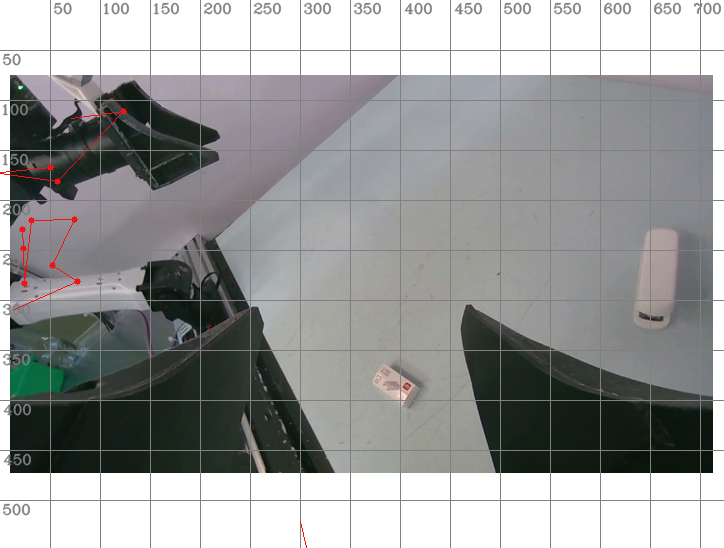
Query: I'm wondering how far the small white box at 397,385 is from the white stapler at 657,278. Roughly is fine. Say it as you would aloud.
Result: Twenty-nine centimetres
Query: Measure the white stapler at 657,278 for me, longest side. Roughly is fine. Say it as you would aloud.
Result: Eleven centimetres
